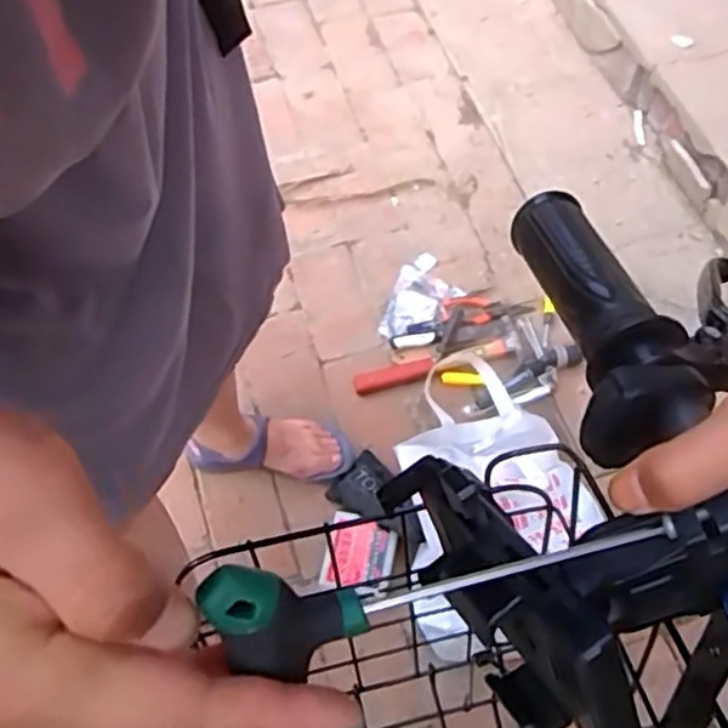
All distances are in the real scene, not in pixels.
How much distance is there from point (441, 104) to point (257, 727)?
5.582 ft

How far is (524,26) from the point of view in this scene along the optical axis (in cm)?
189.9

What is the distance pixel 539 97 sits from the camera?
5.541 feet

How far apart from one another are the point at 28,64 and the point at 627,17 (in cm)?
163.9

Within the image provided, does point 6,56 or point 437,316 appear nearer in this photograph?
point 6,56

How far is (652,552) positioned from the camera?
0.23 meters

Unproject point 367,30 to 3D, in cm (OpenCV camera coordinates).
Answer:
(1.3, -76.1, 183.5)

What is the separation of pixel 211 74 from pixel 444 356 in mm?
796

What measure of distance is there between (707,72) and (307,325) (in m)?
0.91

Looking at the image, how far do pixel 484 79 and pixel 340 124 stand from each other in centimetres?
34.0

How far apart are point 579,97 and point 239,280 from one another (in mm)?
1209

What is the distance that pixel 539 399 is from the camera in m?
1.29

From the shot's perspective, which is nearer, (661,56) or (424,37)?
(661,56)

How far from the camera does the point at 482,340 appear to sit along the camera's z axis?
134.4cm

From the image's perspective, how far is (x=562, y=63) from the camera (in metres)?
1.77

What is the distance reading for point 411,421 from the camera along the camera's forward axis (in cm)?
129.3

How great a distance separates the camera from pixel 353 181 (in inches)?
63.11

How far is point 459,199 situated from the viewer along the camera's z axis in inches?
61.00

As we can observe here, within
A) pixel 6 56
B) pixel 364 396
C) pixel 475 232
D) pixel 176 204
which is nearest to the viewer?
pixel 6 56

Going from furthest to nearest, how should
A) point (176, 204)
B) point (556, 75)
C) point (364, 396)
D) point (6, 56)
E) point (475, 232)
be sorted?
1. point (556, 75)
2. point (475, 232)
3. point (364, 396)
4. point (176, 204)
5. point (6, 56)

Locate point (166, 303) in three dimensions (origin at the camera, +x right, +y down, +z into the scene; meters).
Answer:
(-0.147, -0.044, 0.601)

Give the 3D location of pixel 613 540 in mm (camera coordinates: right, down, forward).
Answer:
(80, 57, 241)

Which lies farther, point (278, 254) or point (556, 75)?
point (556, 75)
